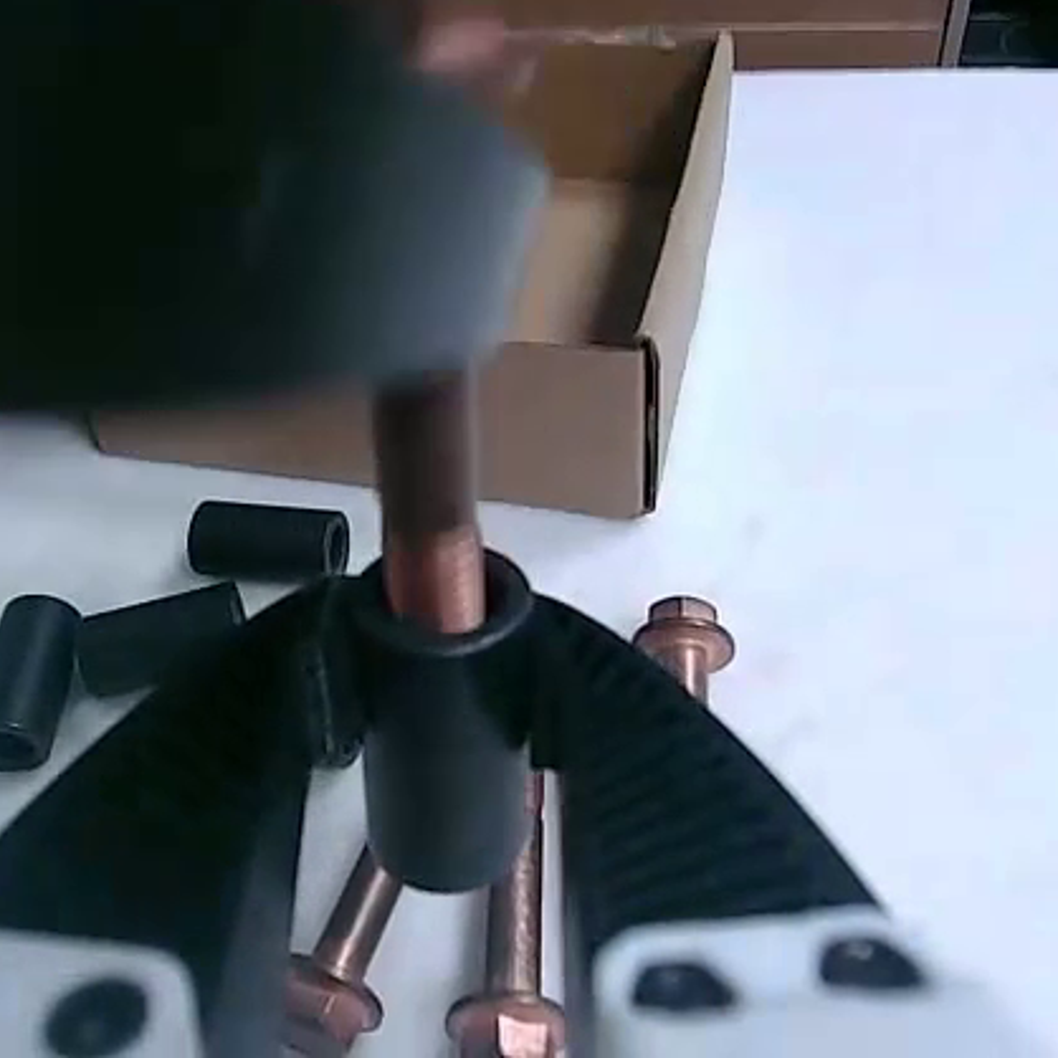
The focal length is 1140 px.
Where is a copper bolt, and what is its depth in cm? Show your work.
Position in the image: (684, 639)
Edges: (652, 605), (719, 666)
Span in pixels = √((719 - 652)² + (666 - 605)²) = 91 px
Physical span ≈ 1.9 cm
Depth = focal length × physical span / span in pixels = 1140 × 1.9 / 91 = 23.8 cm
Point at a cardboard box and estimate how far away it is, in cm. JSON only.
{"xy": [623, 115], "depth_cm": 36.6}
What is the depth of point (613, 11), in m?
1.21
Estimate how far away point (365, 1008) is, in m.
0.20
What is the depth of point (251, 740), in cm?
10.4
